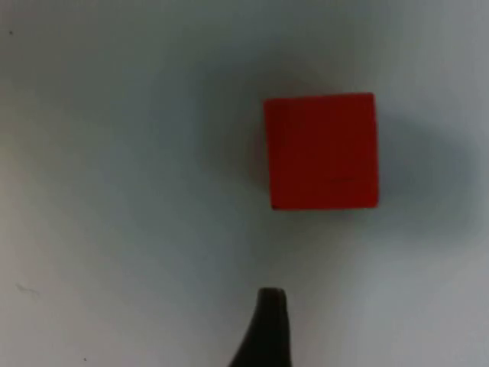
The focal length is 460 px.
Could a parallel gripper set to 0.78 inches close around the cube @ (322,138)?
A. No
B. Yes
A.
